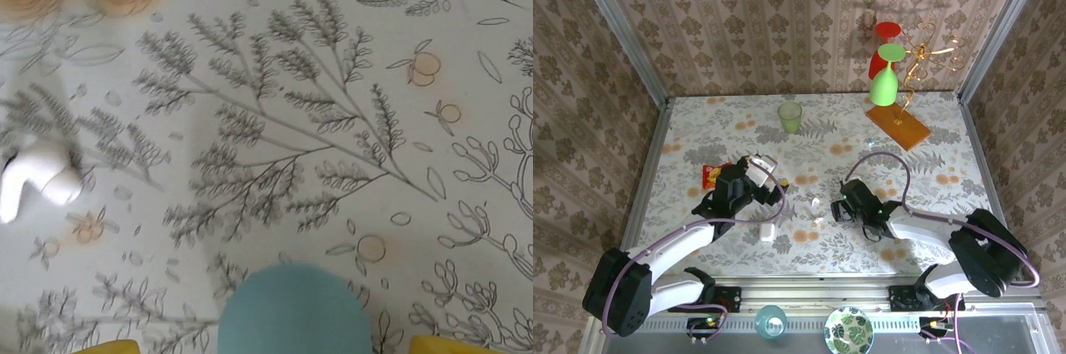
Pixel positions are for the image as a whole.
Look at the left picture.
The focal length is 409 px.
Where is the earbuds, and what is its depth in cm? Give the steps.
Pixel: (34, 175)
Opposite edges: (0, 189), (69, 166)
Apparent size = √((69 - 0)² + (189 - 166)²) = 73 px
Physical size ≈ 2.3 cm
Distance from the camera = focal length · physical size / apparent size = 409 · 2.3 / 73 = 12.9 cm
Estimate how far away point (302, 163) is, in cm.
14.0
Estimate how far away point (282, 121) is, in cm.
14.4
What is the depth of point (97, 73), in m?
0.154
